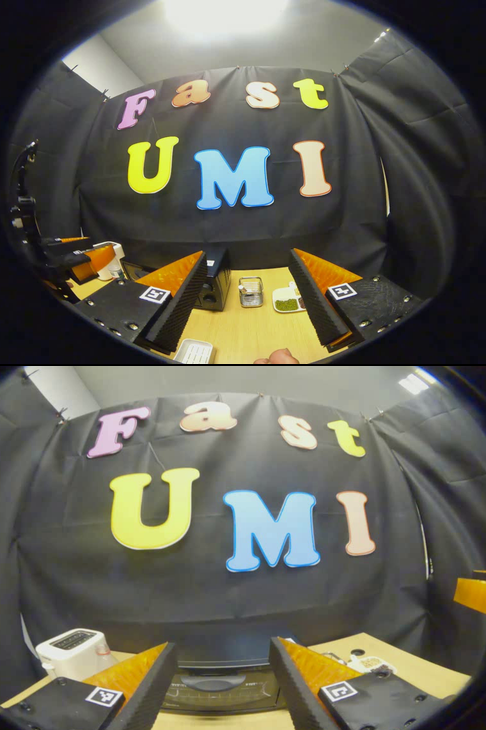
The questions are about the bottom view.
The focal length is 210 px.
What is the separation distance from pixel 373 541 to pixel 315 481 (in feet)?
1.350

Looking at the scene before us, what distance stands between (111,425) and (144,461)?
0.404 meters

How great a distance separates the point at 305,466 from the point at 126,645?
1118 millimetres

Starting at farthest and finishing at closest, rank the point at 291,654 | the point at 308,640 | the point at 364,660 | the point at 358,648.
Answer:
the point at 308,640
the point at 358,648
the point at 364,660
the point at 291,654

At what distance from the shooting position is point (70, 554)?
57.4 cm

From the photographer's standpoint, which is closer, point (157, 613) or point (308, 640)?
point (157, 613)

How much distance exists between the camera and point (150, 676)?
8.1cm

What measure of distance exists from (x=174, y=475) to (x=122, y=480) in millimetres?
207

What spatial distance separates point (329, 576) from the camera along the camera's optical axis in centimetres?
76.3

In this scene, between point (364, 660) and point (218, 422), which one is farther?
point (218, 422)

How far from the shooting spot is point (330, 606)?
2.498 feet

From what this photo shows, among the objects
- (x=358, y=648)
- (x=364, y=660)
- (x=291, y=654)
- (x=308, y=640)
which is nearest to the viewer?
(x=291, y=654)

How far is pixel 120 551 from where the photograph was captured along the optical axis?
622 millimetres

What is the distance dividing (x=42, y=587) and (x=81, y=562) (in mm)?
264

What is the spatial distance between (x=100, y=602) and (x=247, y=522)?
64.8 cm

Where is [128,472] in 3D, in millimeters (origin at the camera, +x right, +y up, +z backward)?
(-443, 349, -666)

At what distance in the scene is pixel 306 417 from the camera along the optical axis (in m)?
0.816

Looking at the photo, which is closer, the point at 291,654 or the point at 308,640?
the point at 291,654

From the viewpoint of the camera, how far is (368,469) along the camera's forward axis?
0.868 m

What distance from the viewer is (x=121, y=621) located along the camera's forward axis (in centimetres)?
61.6

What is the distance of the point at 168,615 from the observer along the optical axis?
65.7 cm

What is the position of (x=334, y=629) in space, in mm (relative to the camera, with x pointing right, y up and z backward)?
(415, -397, -770)

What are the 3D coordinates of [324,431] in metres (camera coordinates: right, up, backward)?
(0.435, 0.669, -0.826)
